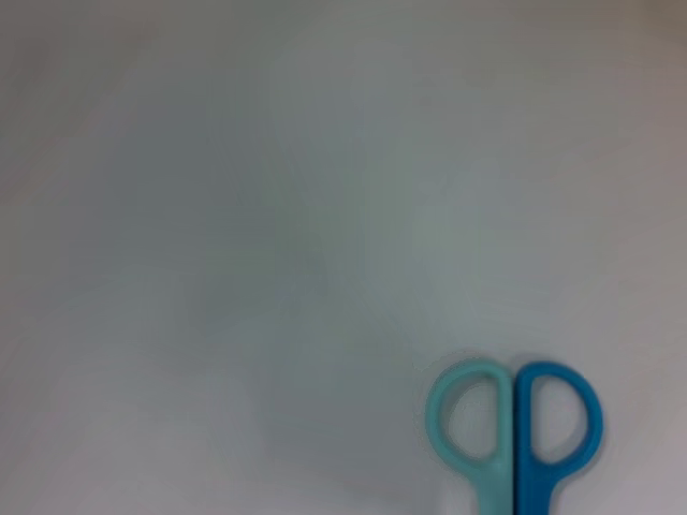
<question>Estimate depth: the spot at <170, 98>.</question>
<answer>218 mm</answer>
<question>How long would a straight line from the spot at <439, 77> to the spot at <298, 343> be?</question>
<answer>98 mm</answer>
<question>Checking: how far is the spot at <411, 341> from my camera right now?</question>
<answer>204 mm</answer>
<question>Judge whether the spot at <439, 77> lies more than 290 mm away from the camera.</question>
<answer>no</answer>
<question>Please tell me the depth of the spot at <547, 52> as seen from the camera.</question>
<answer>214 mm</answer>
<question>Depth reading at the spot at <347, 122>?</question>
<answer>214 mm</answer>
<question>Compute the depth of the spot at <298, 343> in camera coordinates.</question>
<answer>206 mm</answer>
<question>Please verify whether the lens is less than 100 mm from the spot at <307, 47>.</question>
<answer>no</answer>
